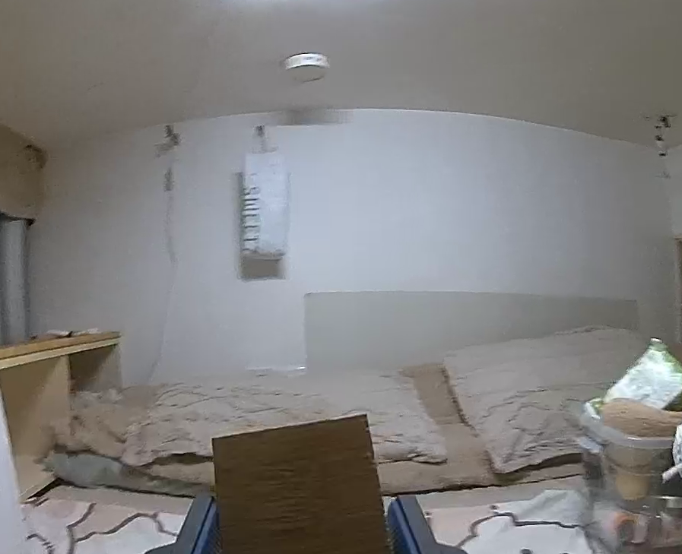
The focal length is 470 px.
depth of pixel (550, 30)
About 0.900 metres.
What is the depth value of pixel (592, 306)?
About 1.416 metres.
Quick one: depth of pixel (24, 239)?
About 1.242 metres.
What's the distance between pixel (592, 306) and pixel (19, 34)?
About 1.751 metres.
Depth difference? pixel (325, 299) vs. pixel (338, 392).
About 0.265 metres.
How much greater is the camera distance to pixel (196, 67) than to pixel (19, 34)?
About 0.335 metres.
